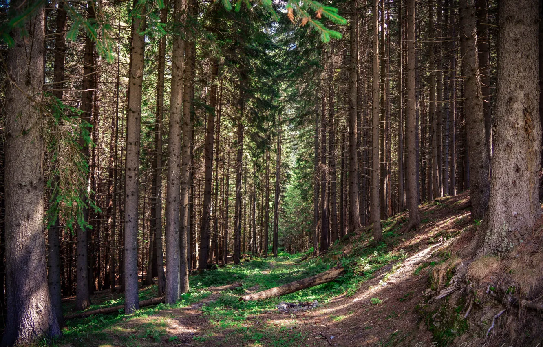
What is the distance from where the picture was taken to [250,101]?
16.2 m

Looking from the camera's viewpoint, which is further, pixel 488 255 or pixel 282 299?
pixel 282 299

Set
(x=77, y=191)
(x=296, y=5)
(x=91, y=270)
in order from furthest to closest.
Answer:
(x=91, y=270), (x=77, y=191), (x=296, y=5)

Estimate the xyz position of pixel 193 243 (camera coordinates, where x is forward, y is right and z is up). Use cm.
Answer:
(2327, -621, -553)

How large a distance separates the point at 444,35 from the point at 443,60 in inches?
85.2

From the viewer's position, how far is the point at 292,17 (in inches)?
144

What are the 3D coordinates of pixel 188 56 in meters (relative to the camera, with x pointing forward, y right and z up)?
(11.23, -3.15, 4.46)

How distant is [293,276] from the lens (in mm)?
13461

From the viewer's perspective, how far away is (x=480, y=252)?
5477mm

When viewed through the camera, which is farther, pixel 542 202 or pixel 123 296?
pixel 123 296

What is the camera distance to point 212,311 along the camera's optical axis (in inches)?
356

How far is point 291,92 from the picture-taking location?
961 inches

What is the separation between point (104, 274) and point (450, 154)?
2861 cm

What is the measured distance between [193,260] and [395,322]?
22696mm

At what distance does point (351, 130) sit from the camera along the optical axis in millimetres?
16672

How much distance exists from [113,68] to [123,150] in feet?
17.0

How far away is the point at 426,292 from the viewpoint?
5.97 meters

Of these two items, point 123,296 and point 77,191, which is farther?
point 123,296

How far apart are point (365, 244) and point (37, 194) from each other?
1246 centimetres

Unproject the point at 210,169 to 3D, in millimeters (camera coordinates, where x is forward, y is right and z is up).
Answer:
(16203, -3335, 236)

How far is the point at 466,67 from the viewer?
9.30m

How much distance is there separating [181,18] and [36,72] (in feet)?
15.2

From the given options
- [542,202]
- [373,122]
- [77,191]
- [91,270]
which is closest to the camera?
[77,191]
